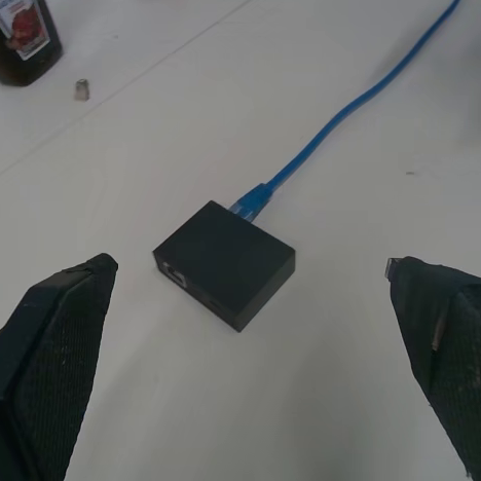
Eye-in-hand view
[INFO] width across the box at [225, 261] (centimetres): 5.7
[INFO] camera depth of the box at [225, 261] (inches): 7.6
